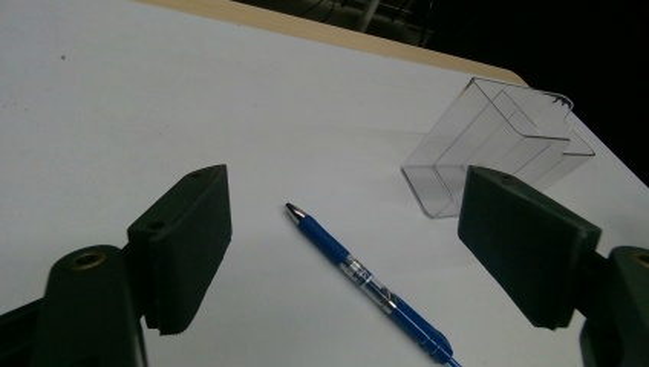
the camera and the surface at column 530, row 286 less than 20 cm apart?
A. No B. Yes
B
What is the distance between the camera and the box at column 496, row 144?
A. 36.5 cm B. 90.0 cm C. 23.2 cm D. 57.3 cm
C
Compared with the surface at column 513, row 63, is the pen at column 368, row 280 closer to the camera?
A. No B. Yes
B
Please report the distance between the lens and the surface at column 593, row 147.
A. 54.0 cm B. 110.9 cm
A
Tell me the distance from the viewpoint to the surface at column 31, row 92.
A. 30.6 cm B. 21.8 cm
B
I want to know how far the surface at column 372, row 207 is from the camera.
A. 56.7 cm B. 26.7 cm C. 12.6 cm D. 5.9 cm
B
